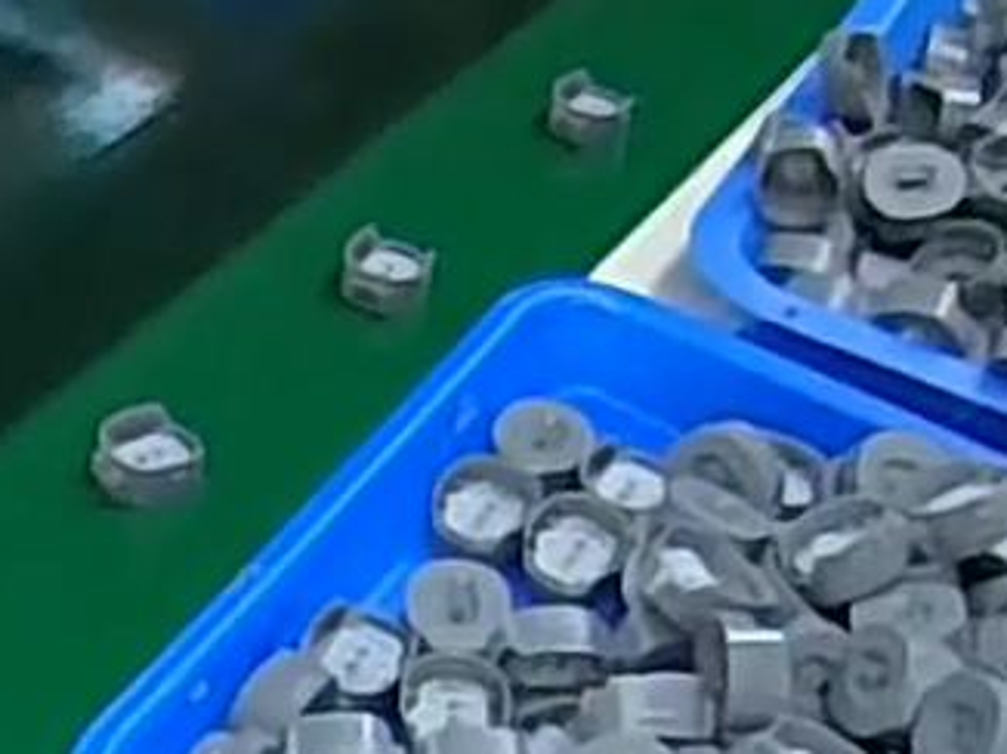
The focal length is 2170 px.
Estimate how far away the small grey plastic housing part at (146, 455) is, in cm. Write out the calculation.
Opposite edges: (88, 458), (205, 457)
Physical span ≈ 3.2 cm
Span in the image = √((205 − 88)² + (458 − 457)²) = 117 px
Distance = focal length × physical span / span in the image = 2170 × 3.2 / 117 = 59.4 cm
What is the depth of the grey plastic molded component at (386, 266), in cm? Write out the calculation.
Opposite edges: (341, 255), (428, 293)
Physical span ≈ 2.9 cm
Span in the image = √((428 − 341)² + (293 − 255)²) = 95 px
Distance = focal length × physical span / span in the image = 2170 × 2.9 / 95 = 66.2 cm
